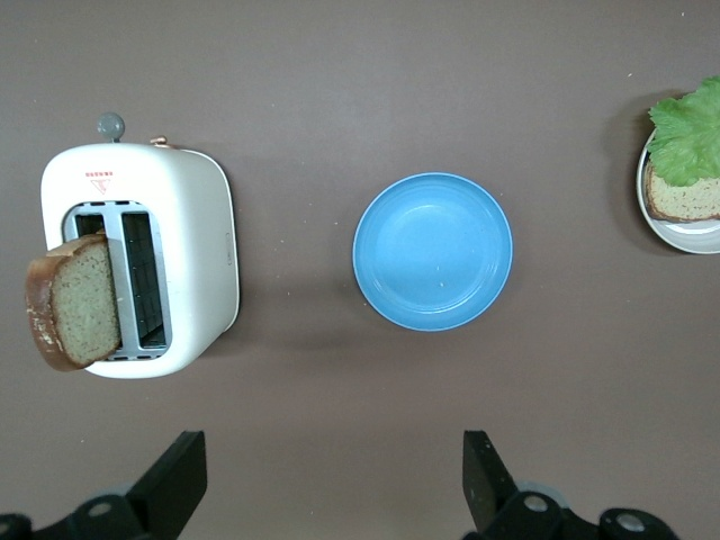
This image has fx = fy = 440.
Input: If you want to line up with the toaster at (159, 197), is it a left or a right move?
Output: left
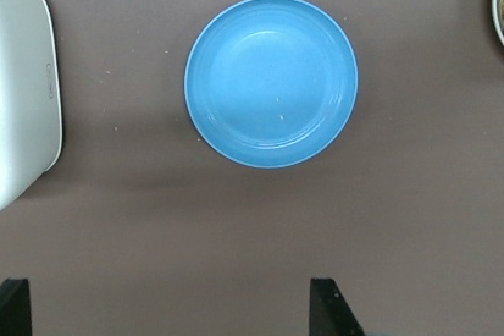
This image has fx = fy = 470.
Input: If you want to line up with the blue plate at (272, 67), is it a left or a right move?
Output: right
